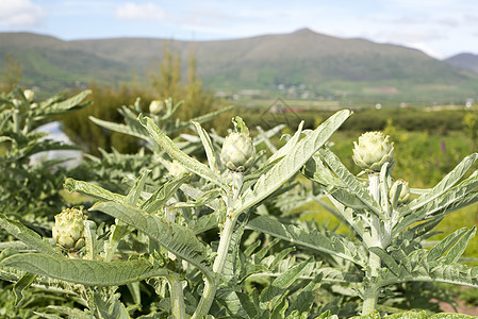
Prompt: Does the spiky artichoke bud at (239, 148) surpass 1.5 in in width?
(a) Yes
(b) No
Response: (a)

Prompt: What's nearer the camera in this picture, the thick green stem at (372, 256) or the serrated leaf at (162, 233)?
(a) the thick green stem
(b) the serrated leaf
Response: (b)

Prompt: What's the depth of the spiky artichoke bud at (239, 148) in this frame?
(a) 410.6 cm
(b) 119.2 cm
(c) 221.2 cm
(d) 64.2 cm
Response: (b)

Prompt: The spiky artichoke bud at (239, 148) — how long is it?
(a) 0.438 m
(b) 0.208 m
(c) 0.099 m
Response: (c)

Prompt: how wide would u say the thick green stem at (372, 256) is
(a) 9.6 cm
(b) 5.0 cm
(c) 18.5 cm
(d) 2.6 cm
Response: (d)

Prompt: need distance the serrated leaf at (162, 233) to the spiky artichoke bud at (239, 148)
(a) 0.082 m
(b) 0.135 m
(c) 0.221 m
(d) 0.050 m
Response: (c)

